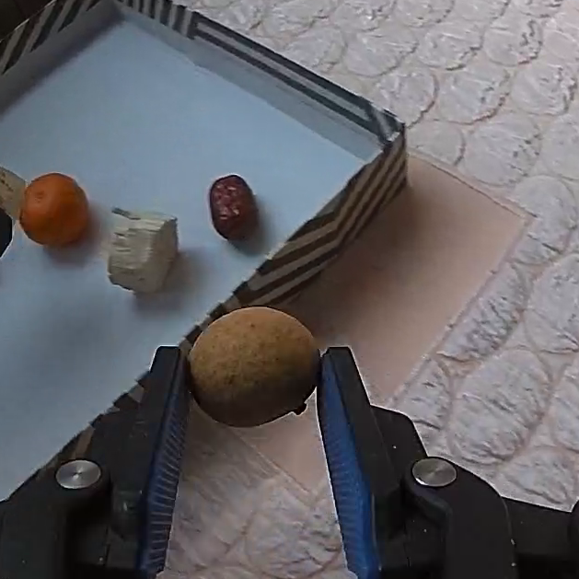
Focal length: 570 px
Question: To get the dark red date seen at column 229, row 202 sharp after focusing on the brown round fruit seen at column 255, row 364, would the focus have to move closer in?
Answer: no

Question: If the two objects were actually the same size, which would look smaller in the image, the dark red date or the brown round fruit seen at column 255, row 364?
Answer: the dark red date

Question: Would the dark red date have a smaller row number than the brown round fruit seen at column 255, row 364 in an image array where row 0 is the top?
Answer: yes

